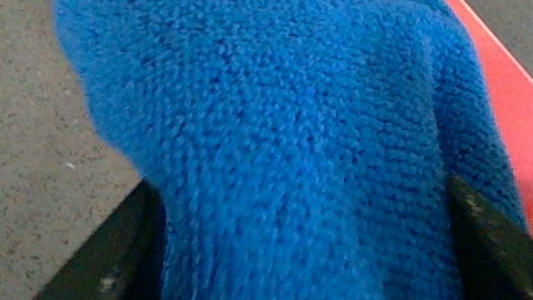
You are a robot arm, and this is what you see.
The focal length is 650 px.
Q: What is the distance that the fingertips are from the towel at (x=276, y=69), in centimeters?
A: roughly 2.1 cm
